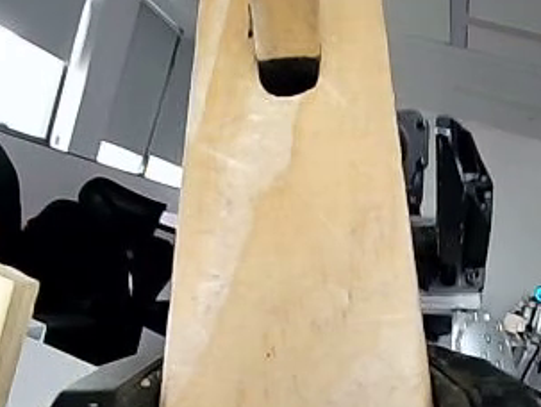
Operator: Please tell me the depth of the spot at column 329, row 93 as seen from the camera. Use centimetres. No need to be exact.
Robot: 9 cm
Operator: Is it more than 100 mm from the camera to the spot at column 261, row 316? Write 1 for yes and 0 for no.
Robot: 0
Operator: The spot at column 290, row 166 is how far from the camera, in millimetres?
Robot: 81 mm
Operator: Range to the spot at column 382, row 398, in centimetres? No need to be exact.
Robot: 6 cm
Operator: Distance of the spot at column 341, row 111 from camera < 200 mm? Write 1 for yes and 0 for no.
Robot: 1
